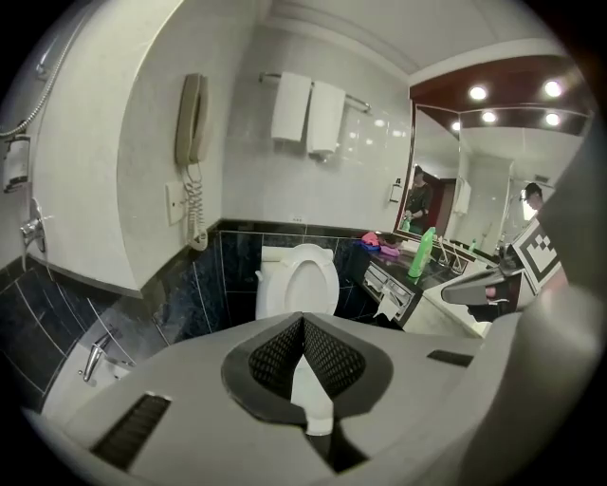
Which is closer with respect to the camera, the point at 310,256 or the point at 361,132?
the point at 310,256

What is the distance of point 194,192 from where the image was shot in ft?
0.945

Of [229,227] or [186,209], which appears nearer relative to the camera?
[186,209]

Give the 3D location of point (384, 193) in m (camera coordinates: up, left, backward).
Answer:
(0.334, -0.557, -0.877)

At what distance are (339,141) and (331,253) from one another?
0.645 metres

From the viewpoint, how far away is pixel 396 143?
2.524 feet

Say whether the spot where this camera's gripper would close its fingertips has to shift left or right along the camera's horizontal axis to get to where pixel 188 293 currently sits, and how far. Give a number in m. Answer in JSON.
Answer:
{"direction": "left", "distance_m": 0.346}

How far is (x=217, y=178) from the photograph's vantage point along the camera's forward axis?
1.803 feet

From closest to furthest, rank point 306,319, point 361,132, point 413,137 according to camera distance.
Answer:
point 306,319 < point 361,132 < point 413,137

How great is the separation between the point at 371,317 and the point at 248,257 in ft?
4.264

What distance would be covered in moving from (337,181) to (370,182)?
242mm

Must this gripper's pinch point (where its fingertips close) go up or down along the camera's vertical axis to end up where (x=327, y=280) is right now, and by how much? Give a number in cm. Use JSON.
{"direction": "down", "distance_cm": 12.8}

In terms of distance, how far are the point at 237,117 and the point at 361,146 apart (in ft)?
2.269

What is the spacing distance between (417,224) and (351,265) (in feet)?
2.326

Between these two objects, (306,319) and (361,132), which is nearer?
(306,319)

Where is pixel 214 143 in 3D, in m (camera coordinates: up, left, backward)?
(0.380, 0.342, -0.438)

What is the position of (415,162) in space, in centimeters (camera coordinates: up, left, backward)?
(60.8, -86.5, -84.9)

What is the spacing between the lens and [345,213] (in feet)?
2.794

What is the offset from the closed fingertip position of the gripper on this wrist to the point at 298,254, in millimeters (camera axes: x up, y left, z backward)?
(-3, 30, -501)

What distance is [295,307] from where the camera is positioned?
26.79 inches

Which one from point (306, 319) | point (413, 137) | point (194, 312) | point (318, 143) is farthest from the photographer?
point (413, 137)

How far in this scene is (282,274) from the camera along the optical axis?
59.4 centimetres

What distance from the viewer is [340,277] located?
1.030m

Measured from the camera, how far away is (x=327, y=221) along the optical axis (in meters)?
0.840

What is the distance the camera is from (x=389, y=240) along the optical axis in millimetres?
993

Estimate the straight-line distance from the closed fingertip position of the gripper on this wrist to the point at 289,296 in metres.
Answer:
0.582

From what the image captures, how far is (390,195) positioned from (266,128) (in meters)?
0.882
